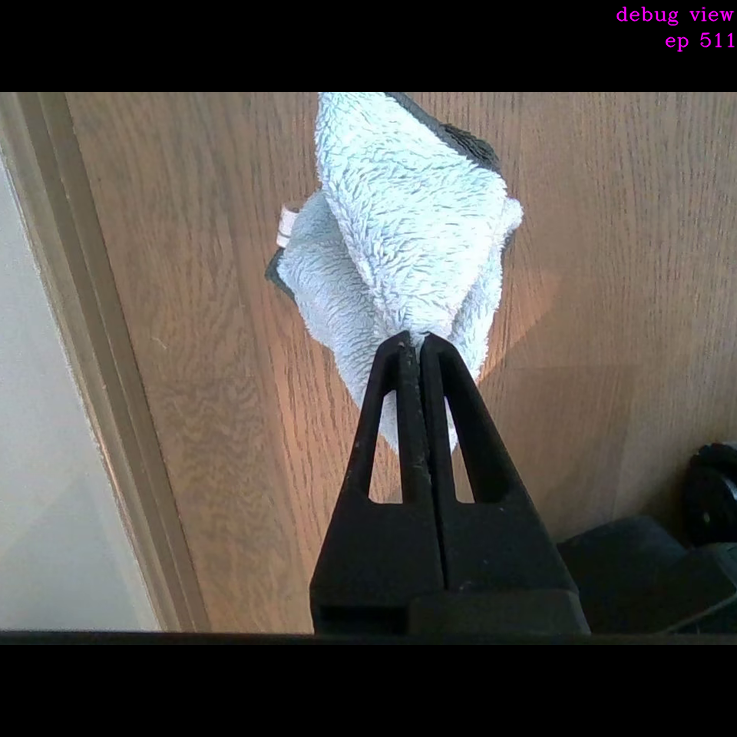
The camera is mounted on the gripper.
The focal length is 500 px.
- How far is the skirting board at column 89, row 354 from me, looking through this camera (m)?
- About 0.428 m.
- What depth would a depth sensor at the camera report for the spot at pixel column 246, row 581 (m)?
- The spot at pixel column 246, row 581 sits about 0.613 m away.
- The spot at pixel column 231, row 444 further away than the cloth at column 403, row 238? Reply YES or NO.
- YES
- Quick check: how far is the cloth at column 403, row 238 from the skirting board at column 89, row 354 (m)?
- It's about 0.382 m.
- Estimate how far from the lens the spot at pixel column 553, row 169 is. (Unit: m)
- About 0.425 m from the camera.
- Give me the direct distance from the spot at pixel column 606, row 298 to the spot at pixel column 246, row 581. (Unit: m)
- Approximately 0.518 m.
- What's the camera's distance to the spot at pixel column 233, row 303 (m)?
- That's 0.475 m.
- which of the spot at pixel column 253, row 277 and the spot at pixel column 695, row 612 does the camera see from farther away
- The spot at pixel column 253, row 277 is the more distant one.
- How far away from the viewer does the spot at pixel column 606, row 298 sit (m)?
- 0.469 m.
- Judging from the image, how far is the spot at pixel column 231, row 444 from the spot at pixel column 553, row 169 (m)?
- About 0.408 m, straight-line.
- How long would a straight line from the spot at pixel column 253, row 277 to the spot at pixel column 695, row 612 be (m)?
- Straight line: 0.432 m.
